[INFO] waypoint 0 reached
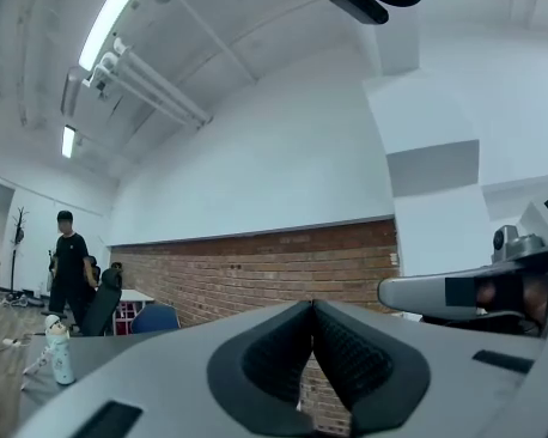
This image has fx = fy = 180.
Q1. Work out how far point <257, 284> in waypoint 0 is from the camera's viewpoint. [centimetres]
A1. 128

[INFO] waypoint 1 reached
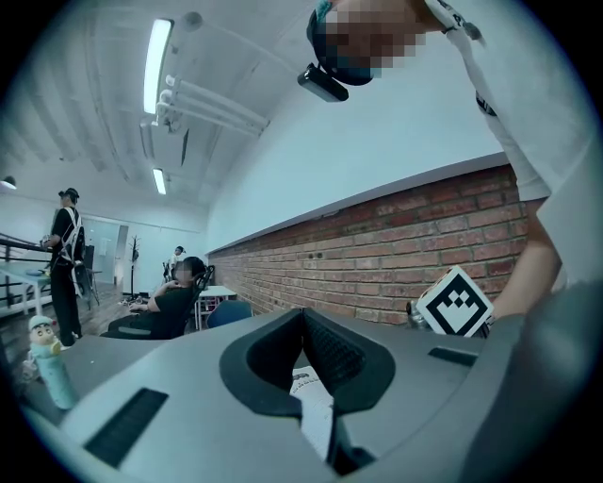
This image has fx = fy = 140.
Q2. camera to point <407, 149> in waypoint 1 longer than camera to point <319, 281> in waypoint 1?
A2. No.

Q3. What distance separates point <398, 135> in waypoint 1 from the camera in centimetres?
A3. 45

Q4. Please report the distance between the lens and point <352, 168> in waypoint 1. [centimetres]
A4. 61

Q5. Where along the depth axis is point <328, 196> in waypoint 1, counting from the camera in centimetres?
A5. 70

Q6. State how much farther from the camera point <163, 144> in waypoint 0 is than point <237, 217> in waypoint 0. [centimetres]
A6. 151

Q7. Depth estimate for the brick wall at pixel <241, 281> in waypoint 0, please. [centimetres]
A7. 137

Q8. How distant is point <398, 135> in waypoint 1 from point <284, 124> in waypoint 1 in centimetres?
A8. 117

